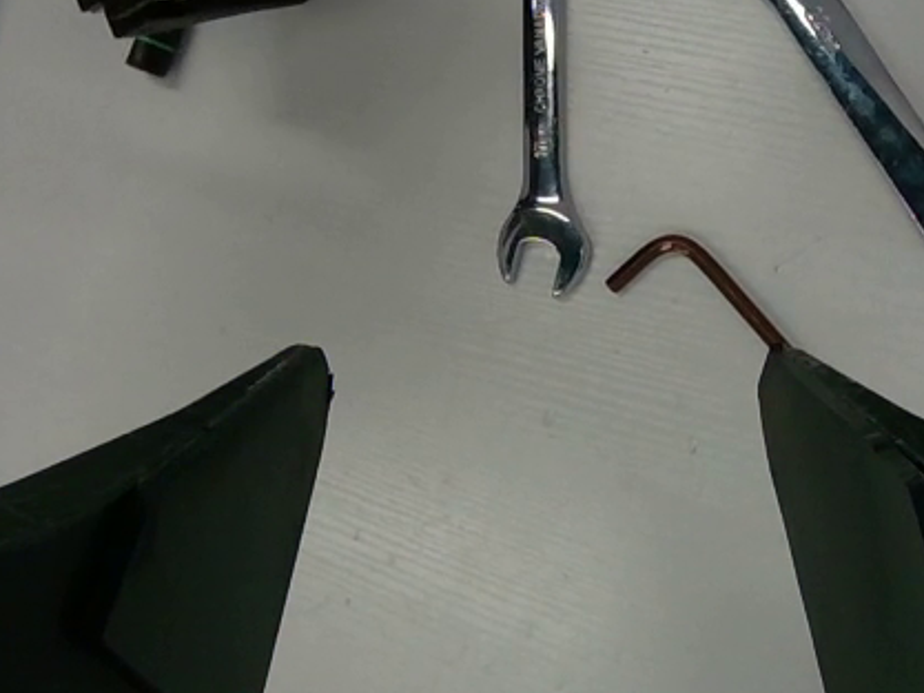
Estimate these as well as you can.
Picture this frame reflected across its vertical center line. On which side of the red-brown hex key near x=721, y=280, left or right, does the small silver wrench near x=541, y=49 land? -> Right
Trimming the image from the top edge downward, which of the small silver wrench near x=541, y=49 or the red-brown hex key near x=721, y=280 stays visible longer? -> The red-brown hex key
If something struck the red-brown hex key near x=721, y=280 on its right as seen in the photo, would the red-brown hex key near x=721, y=280 move toward the edge or the middle of the frame? -> The middle
If the picture were reflected across its vertical centre line, is the small silver wrench near x=541, y=49 then to the left or right of the large wrench near x=902, y=149? -> Right
